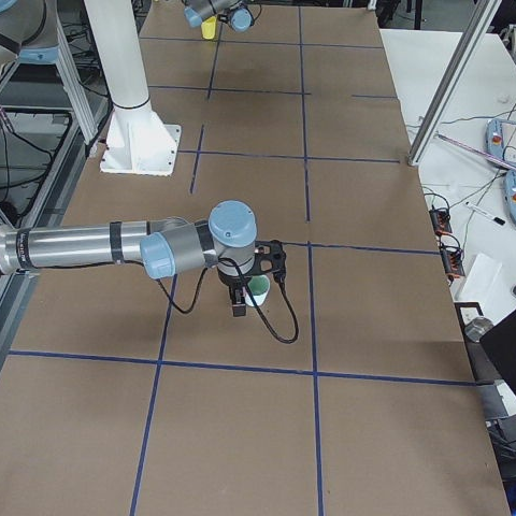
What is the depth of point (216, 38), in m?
1.952
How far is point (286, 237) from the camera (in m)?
1.259
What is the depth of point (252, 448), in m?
0.910
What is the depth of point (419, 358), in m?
1.033
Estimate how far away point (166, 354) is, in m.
1.036
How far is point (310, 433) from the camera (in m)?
0.928
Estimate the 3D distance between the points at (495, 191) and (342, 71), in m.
0.827
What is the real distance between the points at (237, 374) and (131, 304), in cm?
35.6
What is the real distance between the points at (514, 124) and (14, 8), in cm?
192.0
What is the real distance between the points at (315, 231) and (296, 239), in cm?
7.0
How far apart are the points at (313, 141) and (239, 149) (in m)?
0.289
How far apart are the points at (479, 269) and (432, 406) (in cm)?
56.5
